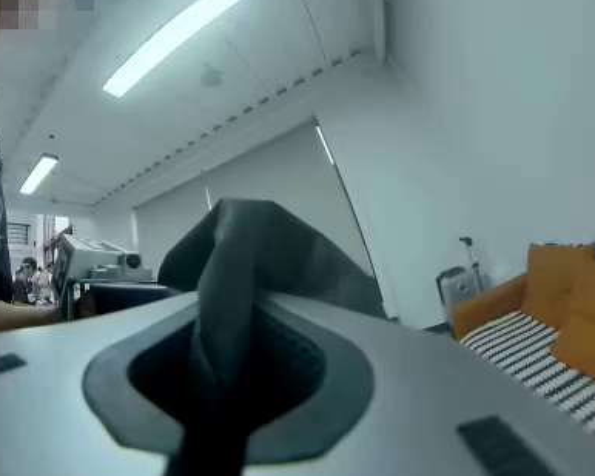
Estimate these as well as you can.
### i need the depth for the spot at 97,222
11 ft.

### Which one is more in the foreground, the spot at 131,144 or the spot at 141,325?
The spot at 141,325.

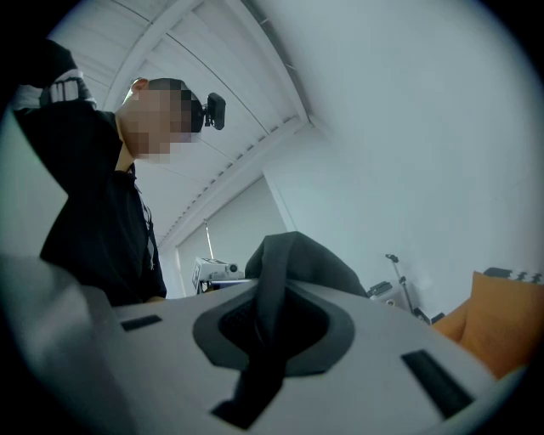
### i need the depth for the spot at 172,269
9 ft.

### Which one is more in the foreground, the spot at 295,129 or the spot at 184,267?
The spot at 295,129.

